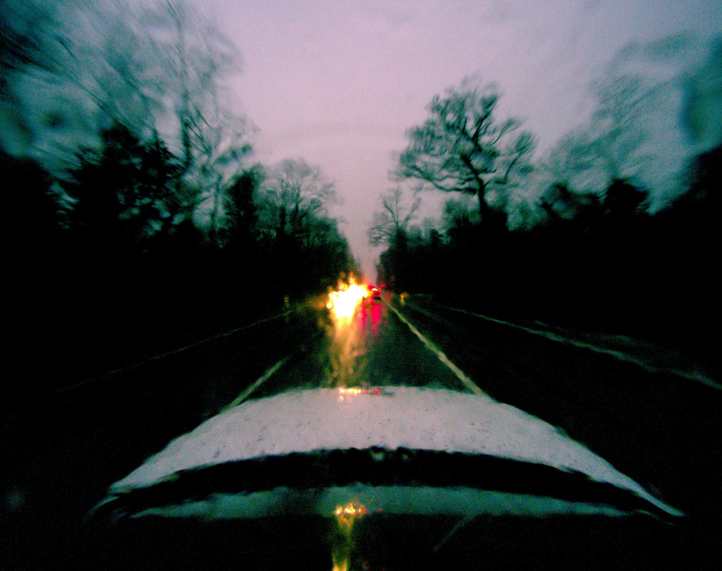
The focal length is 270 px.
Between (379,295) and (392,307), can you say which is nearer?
(392,307)

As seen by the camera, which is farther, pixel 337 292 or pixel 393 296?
pixel 337 292

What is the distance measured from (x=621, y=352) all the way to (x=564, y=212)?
23006 mm

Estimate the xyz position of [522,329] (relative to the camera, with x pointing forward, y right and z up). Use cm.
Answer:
(945, 546, -158)

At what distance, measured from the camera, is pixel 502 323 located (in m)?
10.6

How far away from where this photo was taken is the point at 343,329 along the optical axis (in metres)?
9.16

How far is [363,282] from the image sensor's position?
23.2m

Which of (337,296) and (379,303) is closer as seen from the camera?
(379,303)

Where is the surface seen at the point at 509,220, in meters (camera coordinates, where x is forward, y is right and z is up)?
(21.74, 11.52, 5.00)

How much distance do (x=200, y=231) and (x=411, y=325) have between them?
23841 mm

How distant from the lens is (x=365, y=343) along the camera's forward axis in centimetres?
696

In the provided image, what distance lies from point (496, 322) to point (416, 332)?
14.2 feet

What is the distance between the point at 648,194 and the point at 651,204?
44cm

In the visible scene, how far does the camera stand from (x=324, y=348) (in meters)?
6.80

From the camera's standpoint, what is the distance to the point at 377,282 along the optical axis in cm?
2322

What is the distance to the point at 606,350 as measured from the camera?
21.1 feet

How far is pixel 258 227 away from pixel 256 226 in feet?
0.83

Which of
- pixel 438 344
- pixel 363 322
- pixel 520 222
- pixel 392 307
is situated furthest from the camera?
pixel 520 222

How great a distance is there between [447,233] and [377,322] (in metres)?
19.3

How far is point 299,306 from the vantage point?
906 inches

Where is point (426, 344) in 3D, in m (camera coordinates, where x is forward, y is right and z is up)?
(7.14, 1.58, -1.58)

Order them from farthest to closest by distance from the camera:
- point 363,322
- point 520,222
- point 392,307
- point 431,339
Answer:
point 520,222 → point 363,322 → point 392,307 → point 431,339

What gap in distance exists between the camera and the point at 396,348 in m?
6.61
